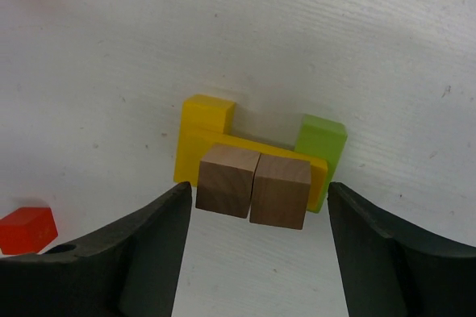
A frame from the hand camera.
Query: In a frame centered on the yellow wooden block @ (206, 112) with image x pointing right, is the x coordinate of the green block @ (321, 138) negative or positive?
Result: positive
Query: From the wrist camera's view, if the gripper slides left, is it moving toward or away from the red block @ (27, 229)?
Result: toward
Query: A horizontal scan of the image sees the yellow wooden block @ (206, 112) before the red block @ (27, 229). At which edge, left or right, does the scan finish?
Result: left
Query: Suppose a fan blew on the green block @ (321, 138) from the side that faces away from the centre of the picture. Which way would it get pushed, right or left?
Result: left
